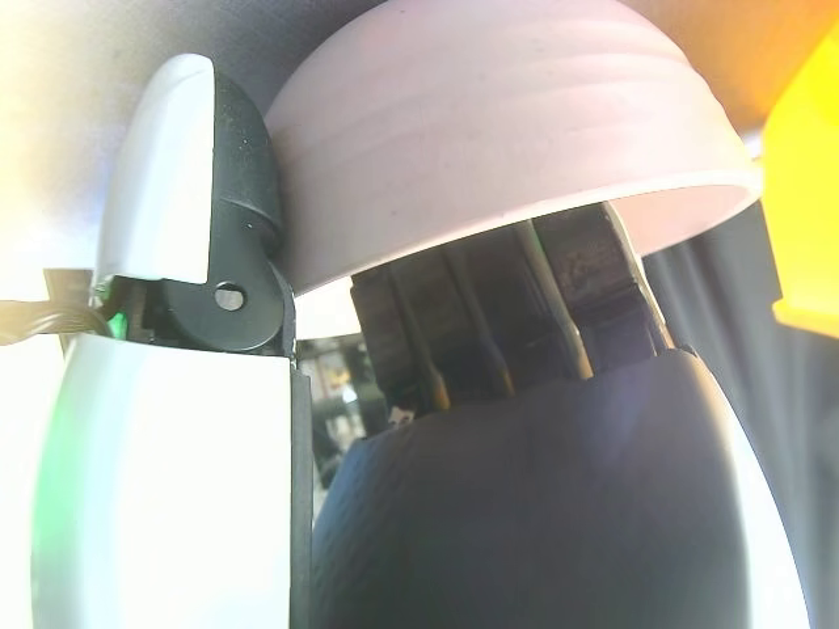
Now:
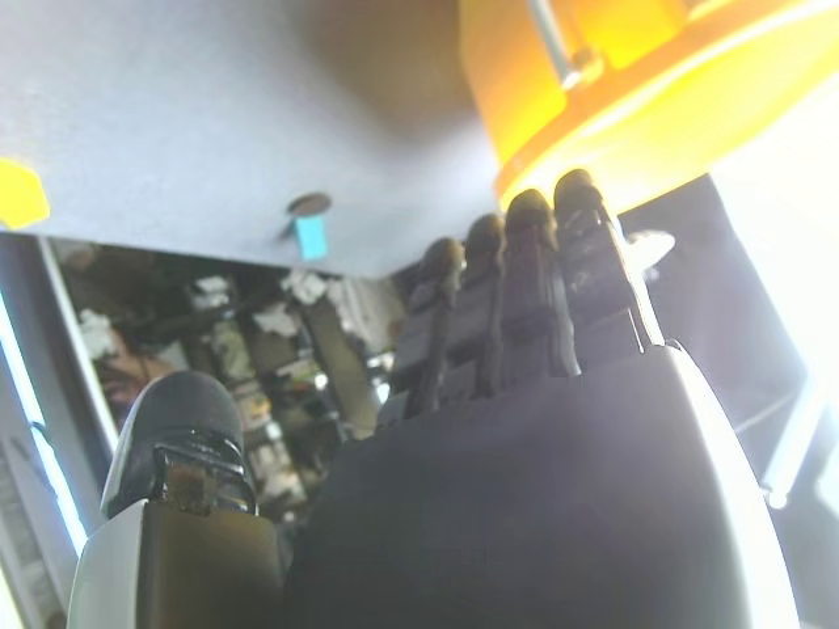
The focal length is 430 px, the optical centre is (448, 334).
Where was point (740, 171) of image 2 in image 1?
out of view
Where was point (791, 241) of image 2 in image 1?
out of view
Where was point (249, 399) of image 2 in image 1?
[332, 368]
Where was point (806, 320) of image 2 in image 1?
out of view
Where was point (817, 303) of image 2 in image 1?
out of view
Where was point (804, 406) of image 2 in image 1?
out of view
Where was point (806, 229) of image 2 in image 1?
out of view
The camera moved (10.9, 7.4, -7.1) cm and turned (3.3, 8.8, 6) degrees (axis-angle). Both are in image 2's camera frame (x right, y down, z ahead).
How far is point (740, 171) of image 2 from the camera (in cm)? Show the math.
In image 1: out of view, so can't triangulate
Depth by eye ≈ 58.9 cm
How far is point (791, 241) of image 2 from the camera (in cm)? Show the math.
In image 1: out of view, so can't triangulate
Depth by eye ≈ 56.6 cm
